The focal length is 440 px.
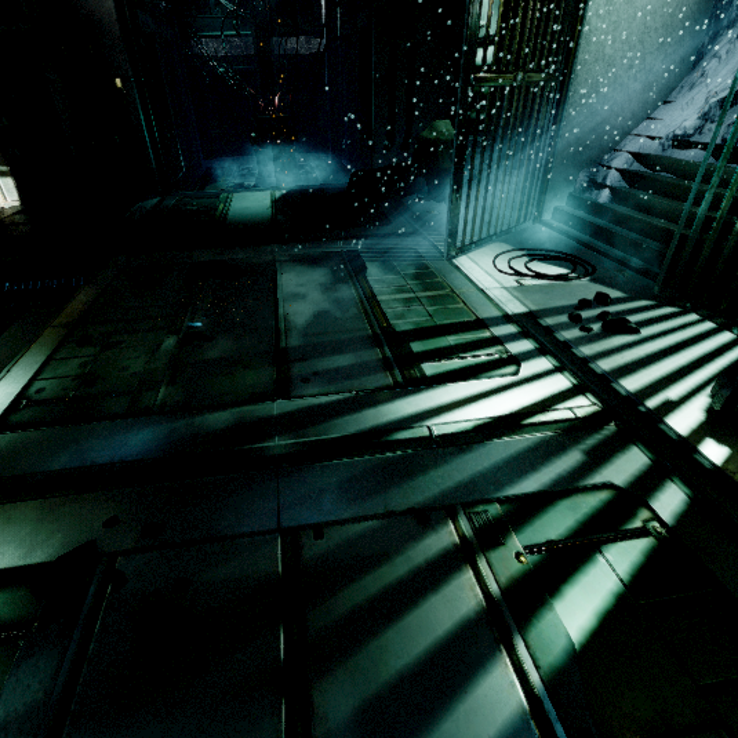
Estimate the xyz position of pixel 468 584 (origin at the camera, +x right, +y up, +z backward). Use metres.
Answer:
(0.36, -0.77, -1.56)

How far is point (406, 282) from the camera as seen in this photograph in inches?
161

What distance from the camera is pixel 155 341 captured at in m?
3.16

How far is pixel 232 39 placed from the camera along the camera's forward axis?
9841 mm

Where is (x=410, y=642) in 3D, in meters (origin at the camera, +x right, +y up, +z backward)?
(0.13, -0.88, -1.39)

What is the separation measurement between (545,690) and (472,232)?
4.16 meters

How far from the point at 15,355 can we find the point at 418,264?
3.50 m

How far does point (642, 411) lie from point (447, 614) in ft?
5.45

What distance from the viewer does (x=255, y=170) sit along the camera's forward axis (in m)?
10.7

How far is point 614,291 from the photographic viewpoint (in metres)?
3.84

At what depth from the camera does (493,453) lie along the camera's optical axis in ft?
7.08

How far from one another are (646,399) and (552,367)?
0.53 meters

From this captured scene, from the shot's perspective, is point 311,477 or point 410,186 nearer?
point 311,477

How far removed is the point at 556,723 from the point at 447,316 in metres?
2.66

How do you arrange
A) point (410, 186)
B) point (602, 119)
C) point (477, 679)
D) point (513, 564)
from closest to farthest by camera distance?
point (477, 679) < point (513, 564) < point (602, 119) < point (410, 186)

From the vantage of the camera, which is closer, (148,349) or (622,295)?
(148,349)

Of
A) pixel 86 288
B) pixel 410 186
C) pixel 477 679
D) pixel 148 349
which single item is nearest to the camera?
pixel 477 679

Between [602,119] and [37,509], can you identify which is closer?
[37,509]

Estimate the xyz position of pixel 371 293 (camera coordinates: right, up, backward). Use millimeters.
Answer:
(21, 649, -3849)

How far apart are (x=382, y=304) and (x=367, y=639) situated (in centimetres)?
268

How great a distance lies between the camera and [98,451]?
2163 millimetres

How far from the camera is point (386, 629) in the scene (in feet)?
4.65

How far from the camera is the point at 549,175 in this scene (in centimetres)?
543
